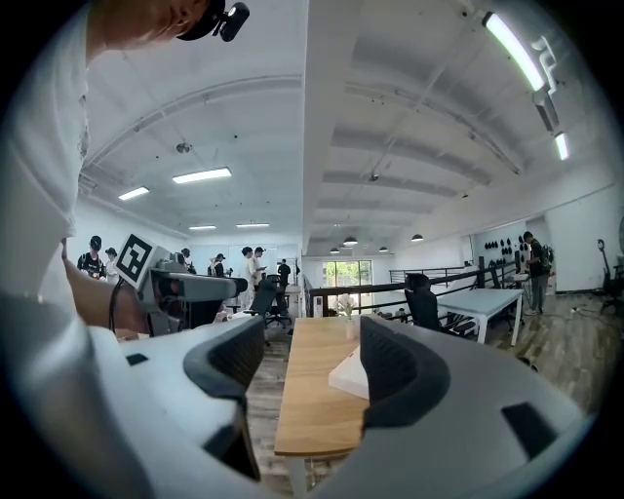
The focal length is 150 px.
The distance between the lens and the point at (393, 168) is 3.34m.
From the point at (264, 301) to the point at (305, 221) it is 1.61m.
The point at (401, 124) sits 1.92m from the camera.
Measured in 3D, the distance from the point at (286, 167) to the point at (393, 168) is 2.80m.
